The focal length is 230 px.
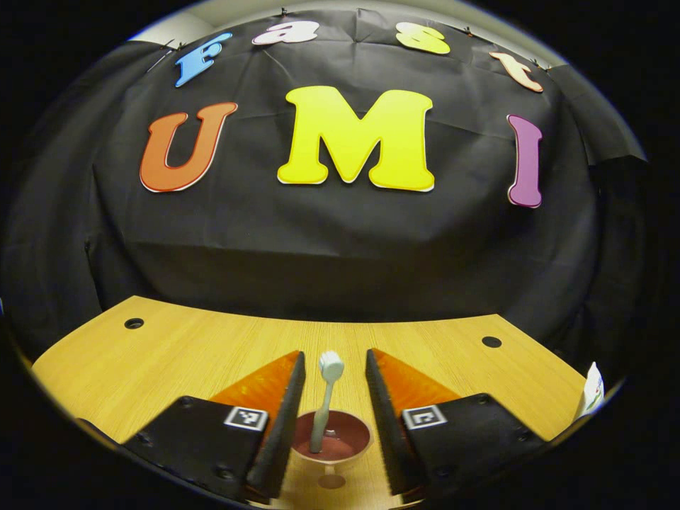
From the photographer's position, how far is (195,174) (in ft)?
1.331

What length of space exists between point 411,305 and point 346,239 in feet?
0.770

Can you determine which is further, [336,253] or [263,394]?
[336,253]

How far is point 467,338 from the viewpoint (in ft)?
1.370

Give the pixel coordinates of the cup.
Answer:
(332, 443)

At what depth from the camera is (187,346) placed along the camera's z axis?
0.301 metres

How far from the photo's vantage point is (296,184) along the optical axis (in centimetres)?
43.1

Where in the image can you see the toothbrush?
(323, 411)

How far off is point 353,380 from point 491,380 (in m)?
0.239

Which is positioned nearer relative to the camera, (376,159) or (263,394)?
(263,394)

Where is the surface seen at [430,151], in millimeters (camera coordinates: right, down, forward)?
(194, -253, 414)

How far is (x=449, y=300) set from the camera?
0.500 metres

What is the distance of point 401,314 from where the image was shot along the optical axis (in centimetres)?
50.4

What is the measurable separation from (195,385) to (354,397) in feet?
0.736

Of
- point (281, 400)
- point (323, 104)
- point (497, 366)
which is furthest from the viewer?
point (323, 104)

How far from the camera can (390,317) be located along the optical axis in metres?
0.506

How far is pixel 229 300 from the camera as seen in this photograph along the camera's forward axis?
0.469m

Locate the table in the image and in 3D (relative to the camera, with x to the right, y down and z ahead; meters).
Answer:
(171, 361), at (-0.267, 0.189, 0.244)

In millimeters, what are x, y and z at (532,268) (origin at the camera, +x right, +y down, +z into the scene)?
(558, 40, 480)

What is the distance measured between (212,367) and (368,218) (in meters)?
0.412
